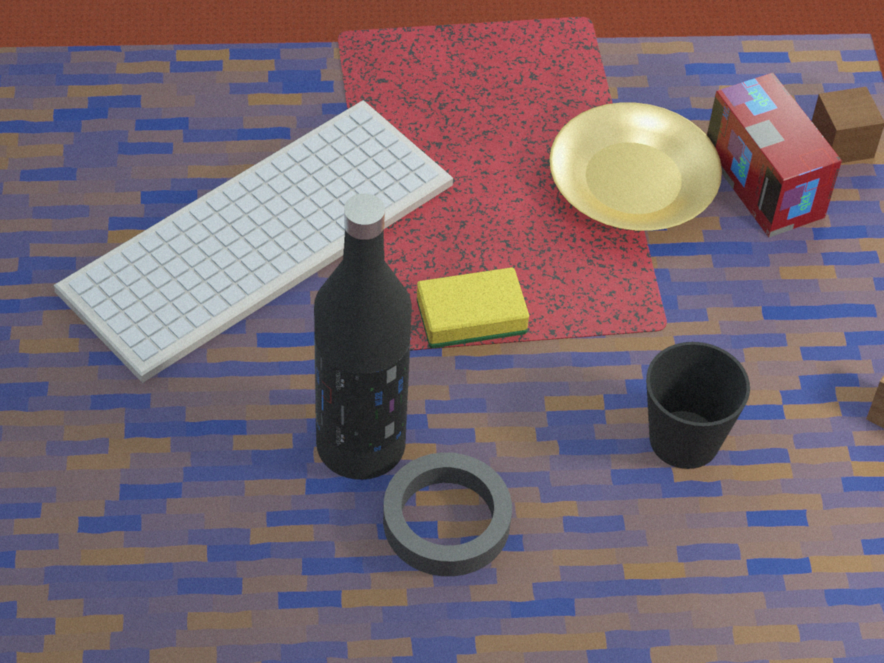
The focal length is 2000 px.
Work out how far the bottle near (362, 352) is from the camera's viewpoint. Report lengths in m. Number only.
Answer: 1.53
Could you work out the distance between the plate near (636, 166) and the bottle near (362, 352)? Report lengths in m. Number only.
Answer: 0.47
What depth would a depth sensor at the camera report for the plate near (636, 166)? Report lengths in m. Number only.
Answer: 1.89
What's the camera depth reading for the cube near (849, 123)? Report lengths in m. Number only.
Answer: 1.88
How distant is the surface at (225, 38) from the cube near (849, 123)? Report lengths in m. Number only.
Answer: 1.40
